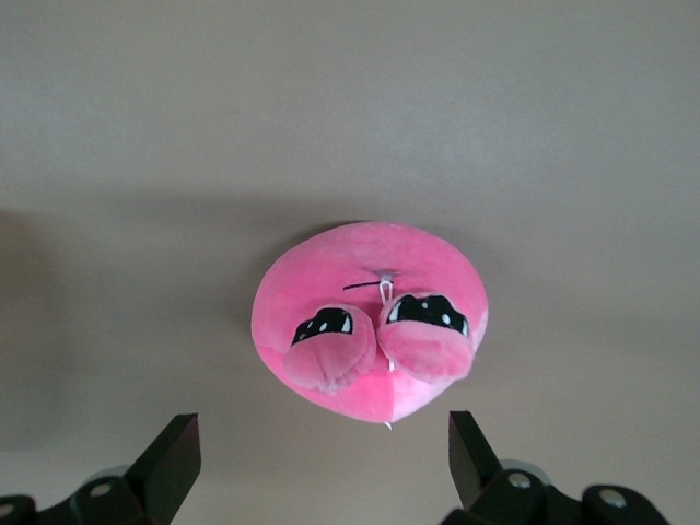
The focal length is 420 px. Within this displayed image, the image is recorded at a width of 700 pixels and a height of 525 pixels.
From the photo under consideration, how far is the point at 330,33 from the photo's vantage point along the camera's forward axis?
1.184 ft

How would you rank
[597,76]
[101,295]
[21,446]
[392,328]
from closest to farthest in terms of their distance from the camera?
[392,328] → [597,76] → [101,295] → [21,446]

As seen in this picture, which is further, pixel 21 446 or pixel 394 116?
pixel 21 446

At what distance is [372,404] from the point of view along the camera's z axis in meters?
0.262

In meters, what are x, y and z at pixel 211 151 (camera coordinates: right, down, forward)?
(-0.128, -0.103, 0.384)

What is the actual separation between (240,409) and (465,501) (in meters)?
0.352

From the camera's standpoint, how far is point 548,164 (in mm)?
380

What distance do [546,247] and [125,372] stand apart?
0.437m

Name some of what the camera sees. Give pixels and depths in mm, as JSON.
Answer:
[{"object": "toy", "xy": [369, 317], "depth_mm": 248}]

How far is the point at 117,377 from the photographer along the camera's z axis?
1.425ft

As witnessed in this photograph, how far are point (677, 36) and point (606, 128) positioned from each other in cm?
8.9

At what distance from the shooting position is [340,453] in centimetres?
44.8

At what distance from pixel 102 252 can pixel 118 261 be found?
0.018 metres

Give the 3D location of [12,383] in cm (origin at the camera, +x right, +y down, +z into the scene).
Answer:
(-35.5, 12.4, 43.7)

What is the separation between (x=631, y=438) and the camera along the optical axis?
0.436m

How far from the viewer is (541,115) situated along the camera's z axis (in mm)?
371

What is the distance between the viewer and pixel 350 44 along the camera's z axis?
14.26 inches
